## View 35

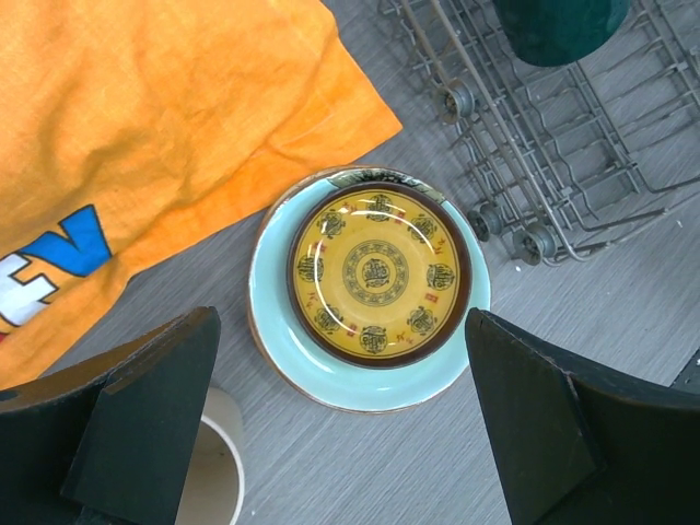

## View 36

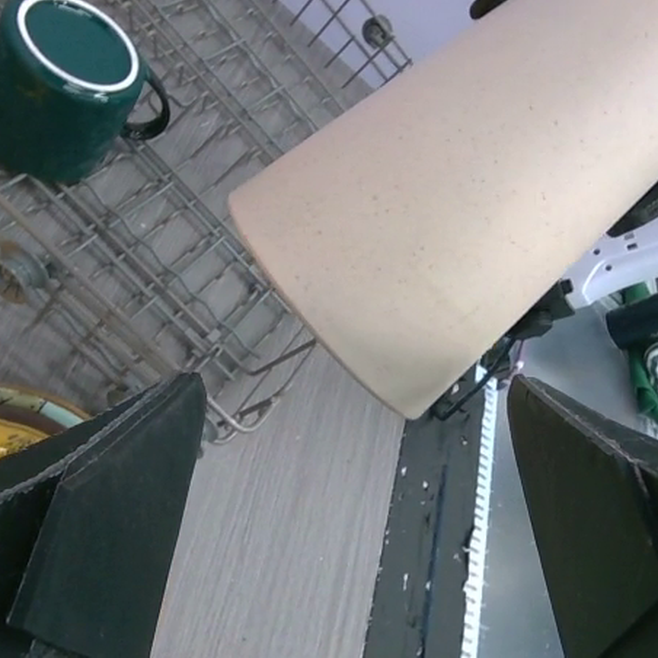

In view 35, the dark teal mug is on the right.
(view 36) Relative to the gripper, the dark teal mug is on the left.
